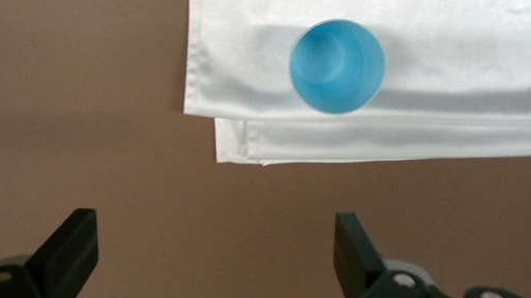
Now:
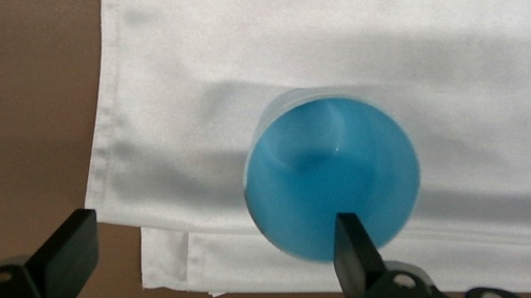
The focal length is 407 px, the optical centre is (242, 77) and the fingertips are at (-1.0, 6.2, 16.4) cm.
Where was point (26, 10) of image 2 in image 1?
out of view
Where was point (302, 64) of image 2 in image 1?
[317, 12]
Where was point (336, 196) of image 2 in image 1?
[340, 90]
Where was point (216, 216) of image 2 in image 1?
[265, 110]
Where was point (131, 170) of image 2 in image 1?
[211, 82]
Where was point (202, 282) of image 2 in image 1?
[257, 154]
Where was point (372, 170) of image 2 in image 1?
[361, 73]
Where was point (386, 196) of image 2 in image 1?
[368, 82]
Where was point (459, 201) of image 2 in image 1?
[419, 98]
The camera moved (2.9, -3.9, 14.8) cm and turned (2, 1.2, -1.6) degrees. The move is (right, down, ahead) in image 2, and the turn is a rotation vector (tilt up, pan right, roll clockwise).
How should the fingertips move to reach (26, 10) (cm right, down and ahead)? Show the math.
In image 1: out of view, so can't triangulate
Depth by eye ≈ 24.6 cm
Right of the camera = (x − centre x) × depth / focal length = (26 − 242) × 24.6 / 407 = -13.1 cm
Down from the camera = (y − centre y) × depth / focal length = (10 − 77) × 24.6 / 407 = -4.0 cm
From the fingertips = (right, down, depth) − fingertips = (-13.1, -4.0, 24.6) − (-1.0, 6.2, 16.4) = (-12.1, -10.2, 8.2) cm
Is that point where the fingertips would close? no
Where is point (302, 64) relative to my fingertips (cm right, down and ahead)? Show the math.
In image 1: (317, 12)
Lens distortion: small
Without the rotation = (317, 12) rotated by (-2, -1.2, 1.6) degrees = (309, 29)
Shift in y = 29 − 64 = -35 px
Pixels from centre = 29 − 77 = -48 px
Depth = (focal length × move down − pixels from centre × move ahead) / shift = (407 × (-3.9) − (-48) × 14.8) / (-35) = (-1587.3 − (-710.4)) / (-35) = -876.9 / (-35) = 25.1 cm
Right of the camera = (x − centre x) × depth / focal length = (302 − 242) × 25.1 / 407 = 3.7 cm
Down from the camera = (y − centre y) × depth / focal length = (64 − 77) × 25.1 / 407 = -0.8 cm
From the fingertips = (right, down, depth) − fingertips = (3.7, -0.8, 25.1) − (-1.0, 6.2, 16.4) = (4.7, -7.0, 8.7) cm
Is that point where the fingertips would close? no
